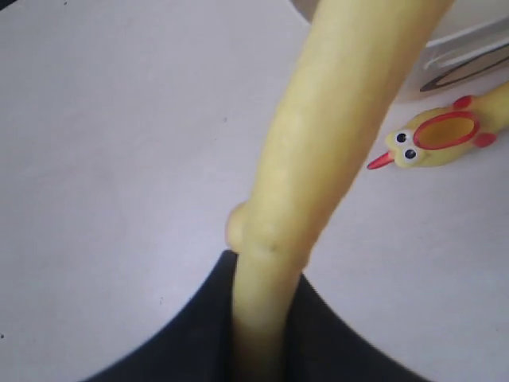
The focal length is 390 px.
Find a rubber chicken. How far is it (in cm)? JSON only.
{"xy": [439, 135], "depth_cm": 23.3}
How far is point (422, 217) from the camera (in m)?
0.279
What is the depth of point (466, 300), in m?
0.267
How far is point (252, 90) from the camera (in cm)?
32.9
